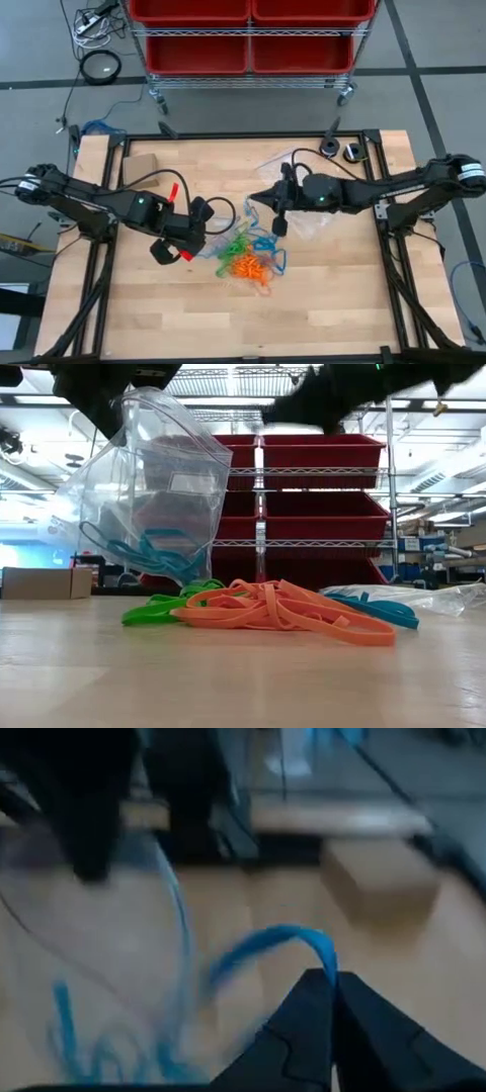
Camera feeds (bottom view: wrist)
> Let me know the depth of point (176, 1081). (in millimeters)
Approx. 345 mm.
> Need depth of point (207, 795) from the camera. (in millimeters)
Approx. 535 mm.
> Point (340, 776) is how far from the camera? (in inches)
Approx. 126.8 in.
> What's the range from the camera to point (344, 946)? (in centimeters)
Approx. 48.2 cm.
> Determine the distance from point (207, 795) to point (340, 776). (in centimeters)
Approx. 290.1 cm.
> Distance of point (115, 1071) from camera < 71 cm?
Yep.
